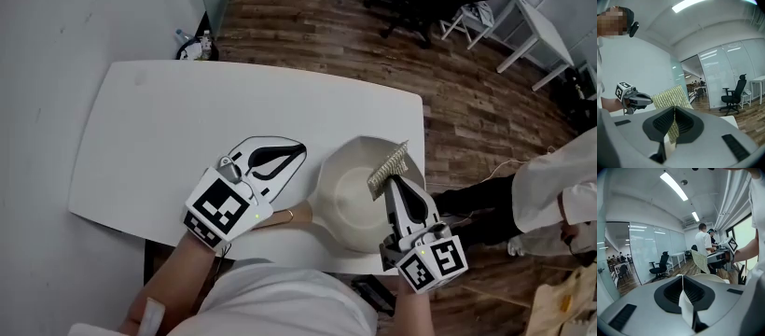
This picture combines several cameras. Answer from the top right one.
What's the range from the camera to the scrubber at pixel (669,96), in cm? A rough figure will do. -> The camera is 12 cm from the scrubber at pixel (669,96).
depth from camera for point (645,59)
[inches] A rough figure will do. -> Roughly 37 in from the viewpoint.
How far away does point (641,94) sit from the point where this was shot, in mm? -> The camera is 218 mm from point (641,94).
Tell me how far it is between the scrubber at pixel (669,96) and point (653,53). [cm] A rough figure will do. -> Approximately 163 cm.
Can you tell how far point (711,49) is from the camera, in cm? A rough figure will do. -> Somewhere near 172 cm.
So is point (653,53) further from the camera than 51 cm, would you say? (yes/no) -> Yes
